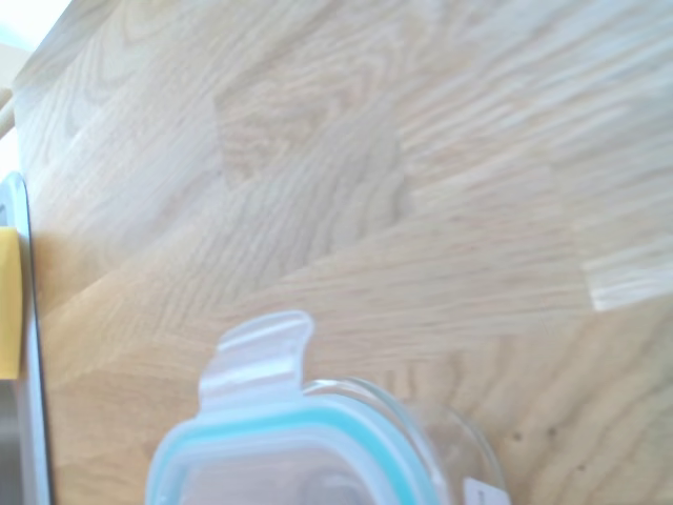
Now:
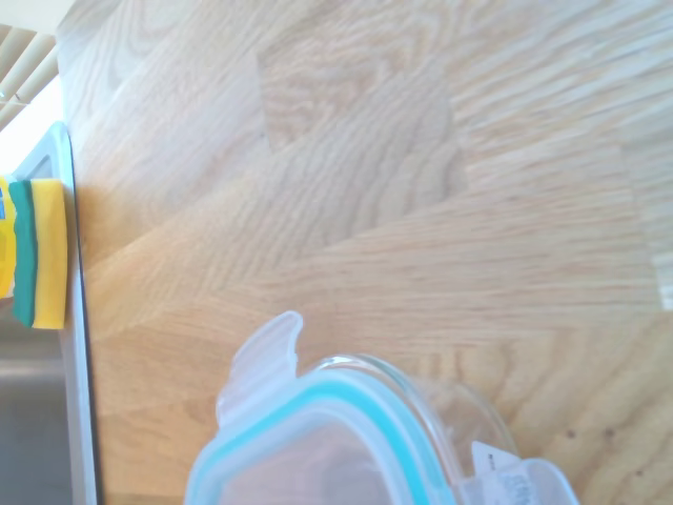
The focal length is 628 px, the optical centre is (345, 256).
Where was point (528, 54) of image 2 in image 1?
[464, 87]
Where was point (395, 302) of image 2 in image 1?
[352, 324]
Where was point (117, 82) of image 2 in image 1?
[75, 130]
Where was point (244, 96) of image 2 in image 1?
[202, 137]
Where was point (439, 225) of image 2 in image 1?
[390, 248]
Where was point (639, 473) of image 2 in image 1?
[582, 468]
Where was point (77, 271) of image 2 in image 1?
[32, 320]
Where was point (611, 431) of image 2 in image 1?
[554, 430]
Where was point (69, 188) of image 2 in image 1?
[25, 237]
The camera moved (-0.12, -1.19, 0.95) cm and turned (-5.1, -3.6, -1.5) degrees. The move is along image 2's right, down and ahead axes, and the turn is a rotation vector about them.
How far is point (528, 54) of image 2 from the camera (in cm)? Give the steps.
Match in image 1: (464, 87)
Lens distortion: small
Without the rotation = (464, 87) rotated by (5.1, 3.6, 1.5) degrees = (515, 26)
Disparity in y = 26 - 54 = -28 px
Pixels from centre = 26 - 256 = -230 px
Depth = (focal length · move down - pixels from centre · move ahead) / disparity = (628 · (-1.19) - (-230) · 0.95) / (-28) = (-747.32 - (-218.5)) / (-28) = -528.82 / (-28) = 18.9 cm
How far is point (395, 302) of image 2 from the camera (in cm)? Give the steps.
Match in image 1: (352, 324)
Lens distortion: small
Without the rotation = (352, 324) rotated by (5.1, 3.6, 1.5) degrees = (390, 269)
Disparity in y = 269 - 302 = -33 px
Pixels from centre = 269 - 256 = 13 px
Depth = (focal length · move down - pixels from centre · move ahead) / disparity = (628 · (-1.19) - 13 · 0.95) / (-33) = (-747.32 - 12.35) / (-33) = -759.67 / (-33) = 23.0 cm
